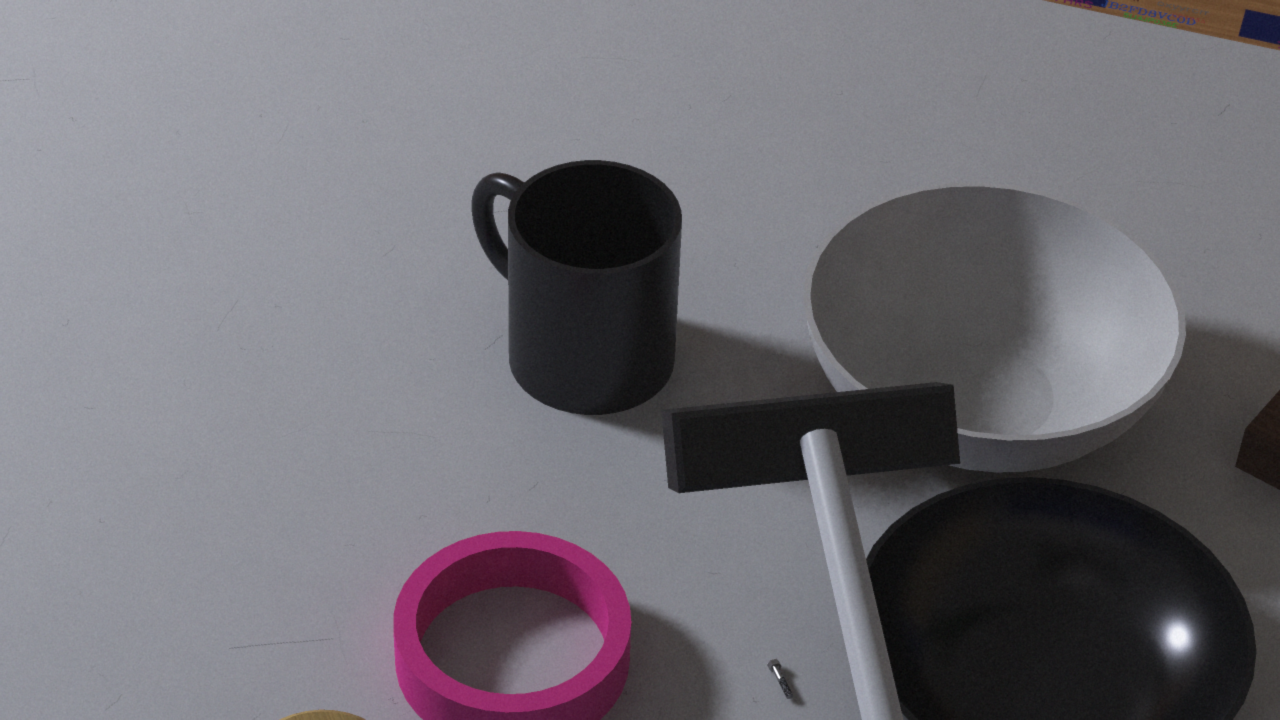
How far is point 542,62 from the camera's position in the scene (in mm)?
1338

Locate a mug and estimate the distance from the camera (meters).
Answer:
[584, 312], 1.114 meters

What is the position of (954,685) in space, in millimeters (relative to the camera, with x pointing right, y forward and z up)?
(125, 1046, -129)

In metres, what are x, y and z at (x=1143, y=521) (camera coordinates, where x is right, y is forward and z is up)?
(0.204, 1.069, -0.066)

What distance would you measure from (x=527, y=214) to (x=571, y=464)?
0.111 metres

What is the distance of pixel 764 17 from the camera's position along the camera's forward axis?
4.500 ft

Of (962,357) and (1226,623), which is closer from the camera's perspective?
(1226,623)

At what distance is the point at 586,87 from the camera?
1324mm

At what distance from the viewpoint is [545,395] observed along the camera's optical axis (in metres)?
1.156

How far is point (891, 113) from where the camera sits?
1316 mm

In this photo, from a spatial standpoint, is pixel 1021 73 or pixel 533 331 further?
pixel 1021 73

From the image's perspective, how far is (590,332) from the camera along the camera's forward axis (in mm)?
1122

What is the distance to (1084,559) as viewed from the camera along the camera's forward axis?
3.542 ft

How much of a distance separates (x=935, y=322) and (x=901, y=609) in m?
0.186

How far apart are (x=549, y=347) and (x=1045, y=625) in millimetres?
242

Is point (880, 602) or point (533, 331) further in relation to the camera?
point (533, 331)

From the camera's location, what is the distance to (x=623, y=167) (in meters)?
1.149

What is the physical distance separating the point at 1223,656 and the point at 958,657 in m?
0.104
